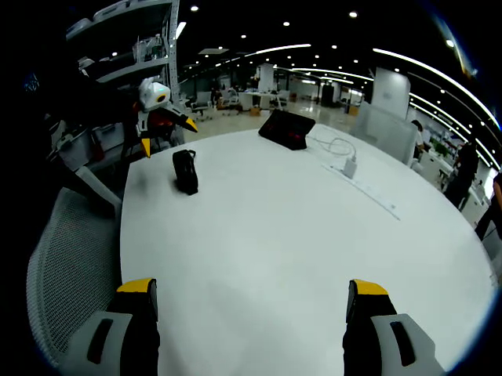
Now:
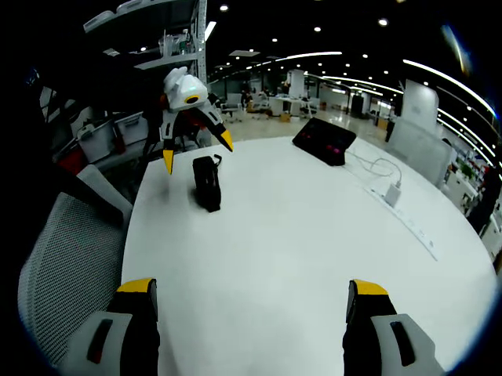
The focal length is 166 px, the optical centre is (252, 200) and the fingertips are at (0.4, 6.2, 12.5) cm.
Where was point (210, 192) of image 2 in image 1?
[189, 178]
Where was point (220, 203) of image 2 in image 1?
[198, 187]
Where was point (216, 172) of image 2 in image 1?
[193, 162]
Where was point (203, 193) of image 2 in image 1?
[182, 180]
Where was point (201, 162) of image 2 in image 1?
[180, 154]
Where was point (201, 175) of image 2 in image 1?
[180, 164]
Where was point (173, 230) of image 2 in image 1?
[160, 220]
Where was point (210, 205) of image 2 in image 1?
[189, 189]
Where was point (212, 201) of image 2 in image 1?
[191, 186]
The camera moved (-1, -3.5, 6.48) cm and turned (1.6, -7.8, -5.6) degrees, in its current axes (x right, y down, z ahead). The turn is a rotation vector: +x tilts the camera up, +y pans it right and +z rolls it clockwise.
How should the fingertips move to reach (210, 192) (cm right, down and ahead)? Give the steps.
In image 1: (189, 178)
Lens distortion: too large to triangulate
Estimated depth ~ 31.1 cm
Right of the camera = (x - centre x) * depth / focal length = (210 - 252) * 31.1 / 166 = -7.9 cm
Down from the camera = (y - centre y) * depth / focal length = (192 - 200) * 31.1 / 166 = -1.5 cm
From the fingertips = (right, down, depth) - fingertips = (-7.9, -1.5, 31.1) - (0.4, 6.2, 12.5) = (-8.3, -7.7, 18.6) cm
Between the fingers? no
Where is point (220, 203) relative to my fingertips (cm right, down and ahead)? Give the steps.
In image 1: (198, 187)
Lens distortion: too large to triangulate
Estimated depth ~ 33.3 cm
Right of the camera = (x - centre x) * depth / focal length = (220 - 252) * 33.3 / 166 = -6.4 cm
Down from the camera = (y - centre y) * depth / focal length = (203 - 200) * 33.3 / 166 = 0.6 cm
From the fingertips = (right, down, depth) - fingertips = (-6.4, 0.6, 33.3) - (0.4, 6.2, 12.5) = (-6.8, -5.6, 20.8) cm
Between the fingers? no
